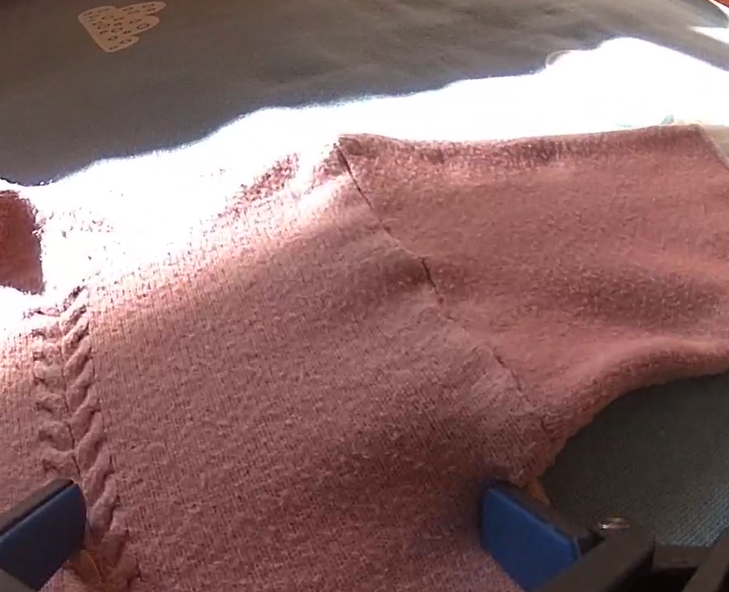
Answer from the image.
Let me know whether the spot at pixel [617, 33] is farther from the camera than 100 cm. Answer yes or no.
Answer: no
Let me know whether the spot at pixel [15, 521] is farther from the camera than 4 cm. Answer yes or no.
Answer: yes
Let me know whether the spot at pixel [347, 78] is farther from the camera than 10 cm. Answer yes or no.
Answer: yes
